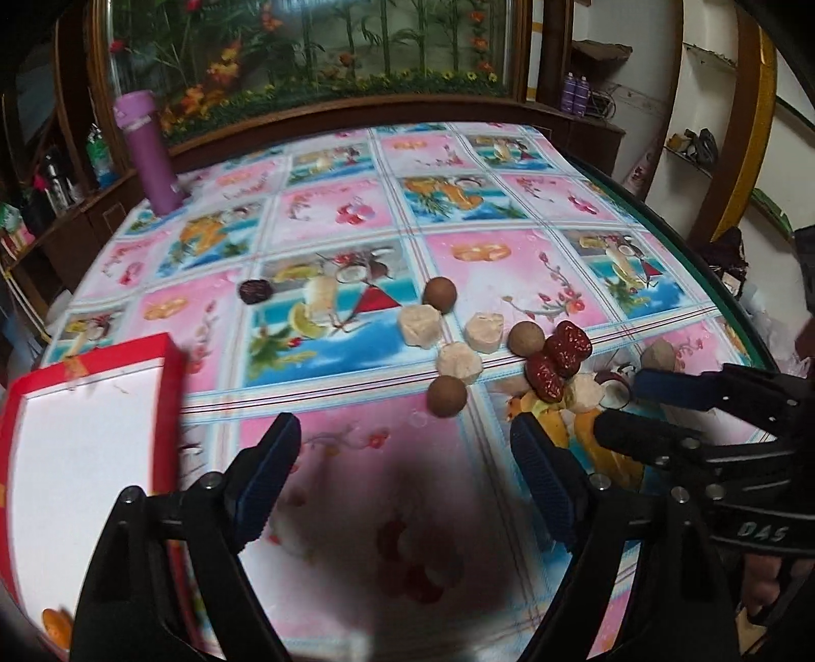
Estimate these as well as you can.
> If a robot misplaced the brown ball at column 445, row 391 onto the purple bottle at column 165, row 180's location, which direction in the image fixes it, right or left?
right
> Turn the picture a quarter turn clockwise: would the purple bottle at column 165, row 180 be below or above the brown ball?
above
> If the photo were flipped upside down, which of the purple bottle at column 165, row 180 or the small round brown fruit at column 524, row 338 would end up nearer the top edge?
the small round brown fruit
